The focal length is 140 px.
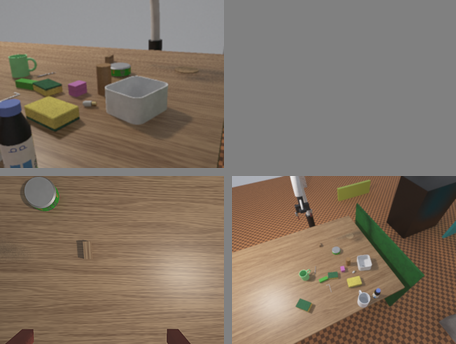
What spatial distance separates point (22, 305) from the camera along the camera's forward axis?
41.1 cm

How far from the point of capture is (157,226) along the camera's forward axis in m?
0.422

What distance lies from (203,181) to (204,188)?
20mm

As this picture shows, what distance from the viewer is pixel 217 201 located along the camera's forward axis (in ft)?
1.406

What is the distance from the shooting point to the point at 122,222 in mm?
416

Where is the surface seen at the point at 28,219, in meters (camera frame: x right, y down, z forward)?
(-0.245, -0.117, 0.402)

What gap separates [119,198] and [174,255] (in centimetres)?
24.2

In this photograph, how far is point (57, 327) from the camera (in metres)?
0.419

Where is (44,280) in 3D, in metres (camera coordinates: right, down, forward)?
(-0.201, 0.062, 0.411)

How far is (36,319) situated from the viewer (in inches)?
16.32

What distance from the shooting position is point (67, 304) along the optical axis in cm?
41.8

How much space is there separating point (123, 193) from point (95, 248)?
0.186 metres

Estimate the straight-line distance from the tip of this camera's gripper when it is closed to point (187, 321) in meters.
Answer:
0.442

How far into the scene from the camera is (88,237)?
413 mm

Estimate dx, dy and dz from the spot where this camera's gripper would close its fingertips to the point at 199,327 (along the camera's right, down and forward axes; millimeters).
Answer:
(290, 160, 339)

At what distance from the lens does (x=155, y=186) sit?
417mm

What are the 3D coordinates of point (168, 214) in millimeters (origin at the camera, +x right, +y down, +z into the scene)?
(174, -141, 422)

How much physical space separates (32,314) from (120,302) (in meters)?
0.269

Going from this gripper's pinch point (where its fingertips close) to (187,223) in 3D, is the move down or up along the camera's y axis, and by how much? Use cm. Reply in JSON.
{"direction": "up", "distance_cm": 16.9}

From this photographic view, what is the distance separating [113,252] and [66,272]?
0.153 m

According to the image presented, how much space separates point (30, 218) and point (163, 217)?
1.309 feet
